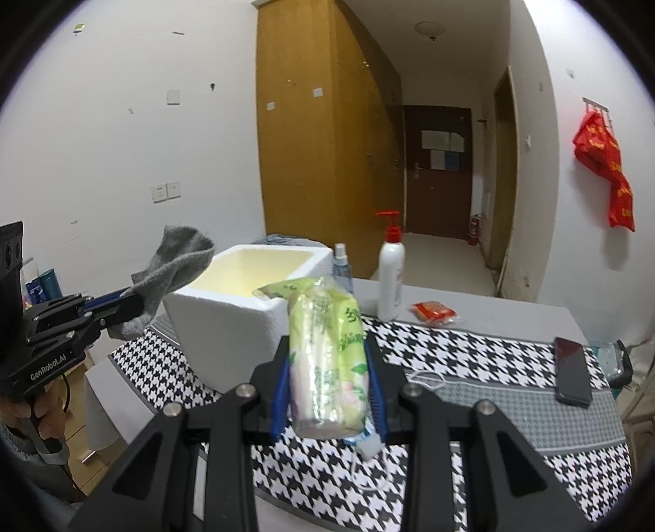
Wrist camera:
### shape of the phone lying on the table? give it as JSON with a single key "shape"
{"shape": "flat rectangle with rounded corners"}

### What's the range from the camera to the surface at (411, 390), in millimeters?
77

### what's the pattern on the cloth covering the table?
black and white houndstooth with grey sections

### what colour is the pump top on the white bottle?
red

